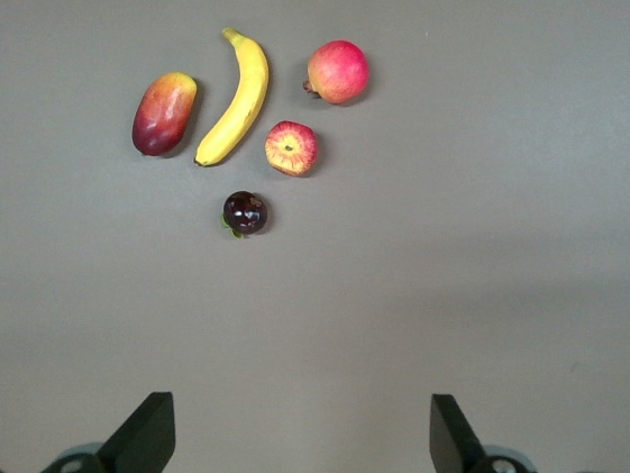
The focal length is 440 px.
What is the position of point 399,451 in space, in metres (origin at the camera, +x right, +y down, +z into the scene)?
(0.131, 0.334, 0.659)

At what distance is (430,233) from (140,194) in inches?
16.90

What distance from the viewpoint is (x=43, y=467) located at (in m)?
0.707

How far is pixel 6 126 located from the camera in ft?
2.162

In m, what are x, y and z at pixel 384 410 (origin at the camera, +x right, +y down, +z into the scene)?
(0.107, 0.268, 0.655)

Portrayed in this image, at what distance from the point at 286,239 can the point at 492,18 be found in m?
0.417

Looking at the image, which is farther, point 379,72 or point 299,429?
point 299,429

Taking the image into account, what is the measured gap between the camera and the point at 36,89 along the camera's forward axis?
0.651 metres

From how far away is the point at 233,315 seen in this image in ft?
2.163

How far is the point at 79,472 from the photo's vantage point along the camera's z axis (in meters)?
0.101

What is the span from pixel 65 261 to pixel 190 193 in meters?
0.223

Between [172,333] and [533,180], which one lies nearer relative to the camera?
[533,180]

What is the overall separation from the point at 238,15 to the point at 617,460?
0.864m

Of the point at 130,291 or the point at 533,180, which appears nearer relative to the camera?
the point at 533,180

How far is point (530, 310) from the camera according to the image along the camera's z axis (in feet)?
2.042

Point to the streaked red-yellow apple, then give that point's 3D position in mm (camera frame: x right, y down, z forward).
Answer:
[291,149], at (-30, -111, 569)

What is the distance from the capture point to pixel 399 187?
623 mm

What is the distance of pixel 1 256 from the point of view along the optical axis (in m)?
0.678
